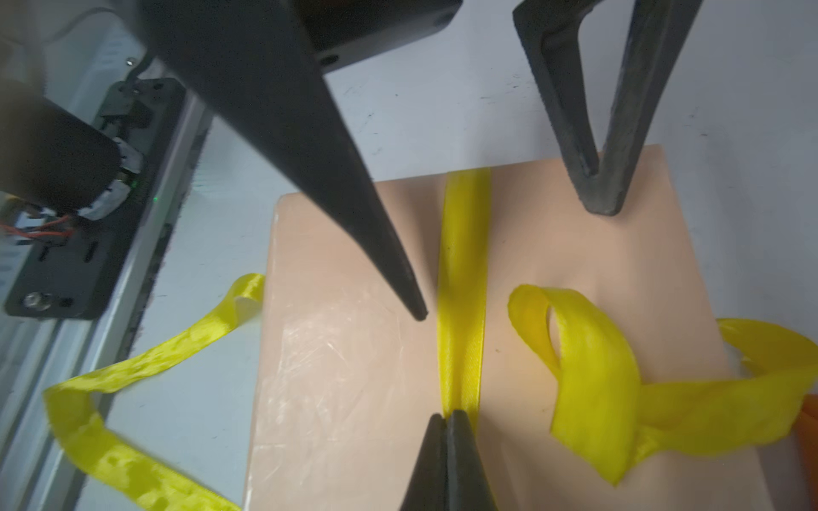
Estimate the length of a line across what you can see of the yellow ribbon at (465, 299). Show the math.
True span ≈ 1.8 cm
Opposite edges: (437, 298), (485, 300)
Span in pixels = √((485 − 437)² + (300 − 298)²) = 48 px
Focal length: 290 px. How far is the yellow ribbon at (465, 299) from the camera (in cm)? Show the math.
Distance = focal length × true span ÷ span in pixels = 290 × 1.8 ÷ 48 = 10.9 cm
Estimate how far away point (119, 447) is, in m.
0.170
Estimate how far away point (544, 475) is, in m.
0.089
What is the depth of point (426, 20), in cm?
7.2
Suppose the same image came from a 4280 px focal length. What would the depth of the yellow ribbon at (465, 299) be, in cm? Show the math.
Distance = focal length × true span ÷ span in pixels = 4280 × 1.8 ÷ 48 = 160.5 cm
